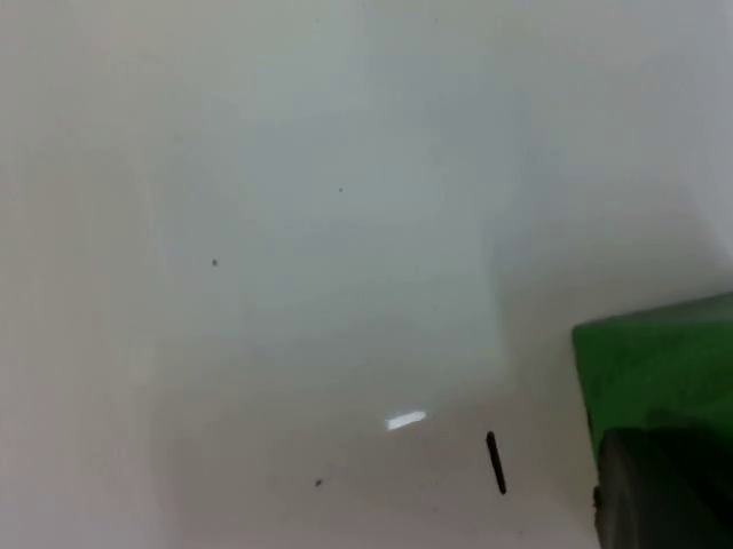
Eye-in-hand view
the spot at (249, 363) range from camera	136 mm.
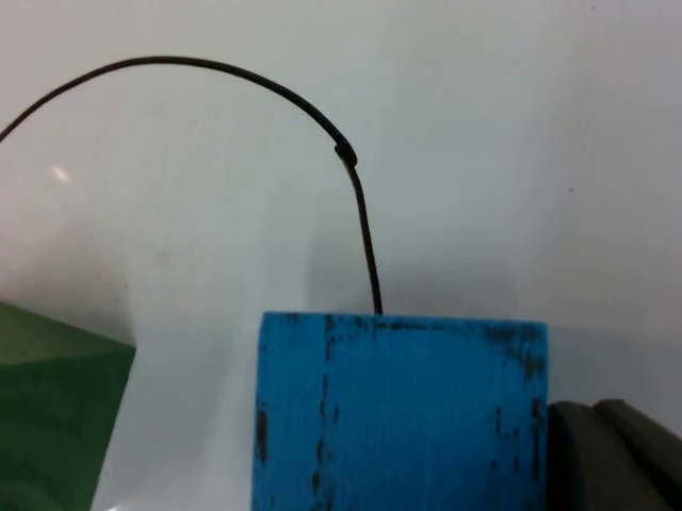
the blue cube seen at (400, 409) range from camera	98 mm.
